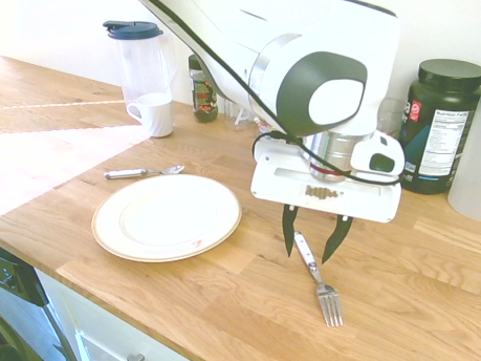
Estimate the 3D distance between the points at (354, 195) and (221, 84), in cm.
22.0
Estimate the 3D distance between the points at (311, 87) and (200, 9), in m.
0.136
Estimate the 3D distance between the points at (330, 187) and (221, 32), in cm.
22.9
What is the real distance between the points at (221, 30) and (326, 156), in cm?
18.0
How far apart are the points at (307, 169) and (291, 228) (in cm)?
10.0
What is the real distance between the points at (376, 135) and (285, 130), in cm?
16.2
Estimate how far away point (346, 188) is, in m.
0.540
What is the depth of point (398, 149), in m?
0.516
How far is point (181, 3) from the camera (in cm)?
38.4
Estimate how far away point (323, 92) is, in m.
0.388
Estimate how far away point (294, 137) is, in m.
0.527
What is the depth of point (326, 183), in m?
0.542
